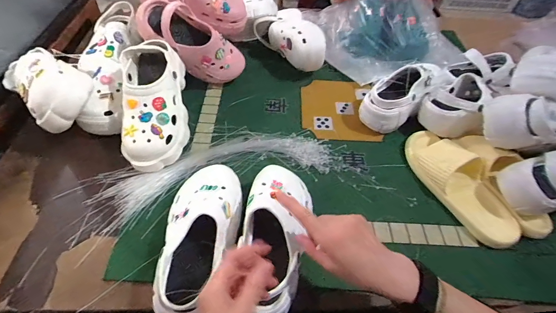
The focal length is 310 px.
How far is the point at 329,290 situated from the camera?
489 millimetres

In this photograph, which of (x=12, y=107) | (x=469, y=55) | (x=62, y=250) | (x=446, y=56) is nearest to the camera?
(x=62, y=250)

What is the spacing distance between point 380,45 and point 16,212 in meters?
0.902

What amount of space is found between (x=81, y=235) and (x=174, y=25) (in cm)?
46.7

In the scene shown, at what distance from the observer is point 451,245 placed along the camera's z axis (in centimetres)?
54.6

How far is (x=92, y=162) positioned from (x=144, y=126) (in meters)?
0.170

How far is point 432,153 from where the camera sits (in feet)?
2.093

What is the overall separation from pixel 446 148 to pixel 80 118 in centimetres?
75.1

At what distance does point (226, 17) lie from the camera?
2.511ft

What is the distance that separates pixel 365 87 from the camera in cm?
79.6

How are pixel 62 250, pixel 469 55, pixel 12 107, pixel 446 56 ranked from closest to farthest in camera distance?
pixel 62 250, pixel 12 107, pixel 469 55, pixel 446 56

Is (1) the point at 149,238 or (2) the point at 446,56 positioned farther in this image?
(2) the point at 446,56

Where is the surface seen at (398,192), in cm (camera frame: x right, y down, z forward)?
(23.4, 6.9, 59.7)

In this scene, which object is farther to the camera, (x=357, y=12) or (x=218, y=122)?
(x=357, y=12)

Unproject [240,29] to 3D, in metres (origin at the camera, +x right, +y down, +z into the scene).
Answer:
(-0.097, -0.330, 0.797)

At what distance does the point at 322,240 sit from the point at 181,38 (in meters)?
0.570

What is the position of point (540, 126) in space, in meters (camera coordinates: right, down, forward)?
(0.469, -0.053, 0.548)

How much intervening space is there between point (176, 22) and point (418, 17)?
2.242ft

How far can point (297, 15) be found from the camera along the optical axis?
0.849m

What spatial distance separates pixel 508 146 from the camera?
62.0cm

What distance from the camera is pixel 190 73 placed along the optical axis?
2.492 ft

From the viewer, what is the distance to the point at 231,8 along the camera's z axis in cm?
76.3

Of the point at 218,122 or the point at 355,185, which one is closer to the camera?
the point at 355,185
